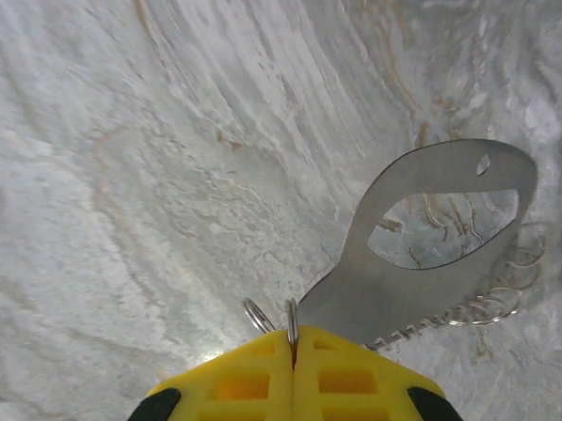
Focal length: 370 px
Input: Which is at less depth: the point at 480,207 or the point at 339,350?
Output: point at 339,350
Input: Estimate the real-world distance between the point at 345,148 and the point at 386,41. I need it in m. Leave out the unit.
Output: 0.048
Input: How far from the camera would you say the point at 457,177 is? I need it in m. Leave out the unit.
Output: 0.176
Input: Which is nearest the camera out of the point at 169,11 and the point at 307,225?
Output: point at 169,11
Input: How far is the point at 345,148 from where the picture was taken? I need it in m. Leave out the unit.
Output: 0.166
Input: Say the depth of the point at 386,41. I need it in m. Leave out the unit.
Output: 0.156
